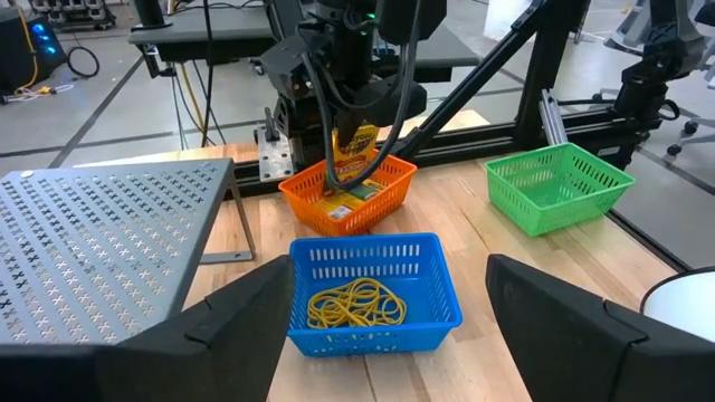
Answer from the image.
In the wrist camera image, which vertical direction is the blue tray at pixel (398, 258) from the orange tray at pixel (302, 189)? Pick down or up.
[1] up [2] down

2

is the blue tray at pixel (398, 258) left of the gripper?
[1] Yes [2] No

2

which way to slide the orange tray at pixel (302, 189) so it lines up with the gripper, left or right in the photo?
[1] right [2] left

1

